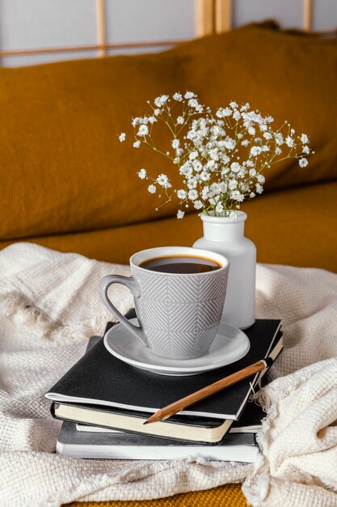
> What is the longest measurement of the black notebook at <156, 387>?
about 0.203 m
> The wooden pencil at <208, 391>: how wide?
about 0.008 m
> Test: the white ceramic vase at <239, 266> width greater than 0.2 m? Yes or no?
no
